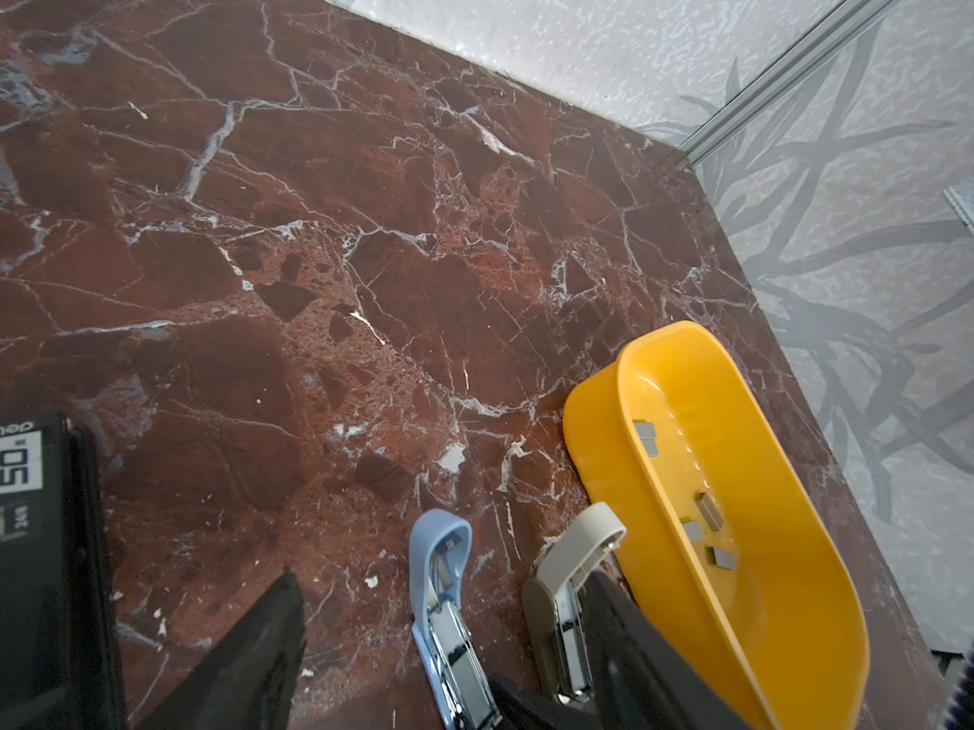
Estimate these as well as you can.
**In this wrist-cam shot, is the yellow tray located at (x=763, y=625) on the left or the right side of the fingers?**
right

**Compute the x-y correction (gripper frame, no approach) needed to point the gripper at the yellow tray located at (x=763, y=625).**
right 25.2 centimeters; down 22.6 centimeters

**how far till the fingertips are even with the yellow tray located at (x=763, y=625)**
13.5 centimeters

